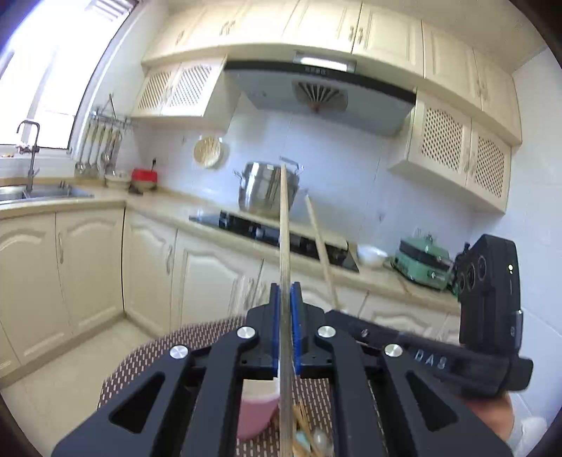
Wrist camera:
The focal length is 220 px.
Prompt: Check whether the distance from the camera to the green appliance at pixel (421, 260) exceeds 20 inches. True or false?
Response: True

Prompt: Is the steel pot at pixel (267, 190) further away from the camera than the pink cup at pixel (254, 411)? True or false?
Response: True

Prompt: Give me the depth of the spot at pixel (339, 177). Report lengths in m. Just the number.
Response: 1.244

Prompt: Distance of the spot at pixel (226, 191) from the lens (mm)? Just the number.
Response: 1410

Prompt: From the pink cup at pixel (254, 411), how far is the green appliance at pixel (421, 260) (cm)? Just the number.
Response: 92.1

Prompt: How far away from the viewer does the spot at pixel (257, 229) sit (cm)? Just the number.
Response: 89.5

